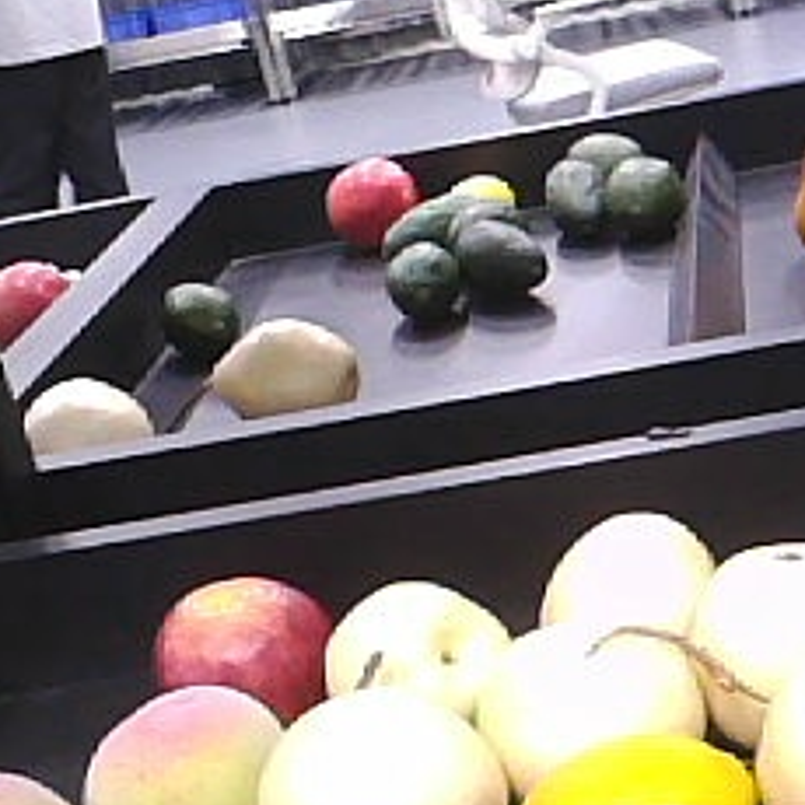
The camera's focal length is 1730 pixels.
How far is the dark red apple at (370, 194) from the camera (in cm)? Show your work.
True size ≈ 8.4 cm
Edge pixels: (337, 234), (398, 162)
Size in pixels = √((398 − 337)² + (234 − 162)²) = 94 px
Depth = focal length × true size / size in pixels = 1730 × 8.4 / 94 = 154.6 cm
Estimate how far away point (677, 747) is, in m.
0.584
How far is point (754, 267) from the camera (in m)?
1.283
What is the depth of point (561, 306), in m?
1.286
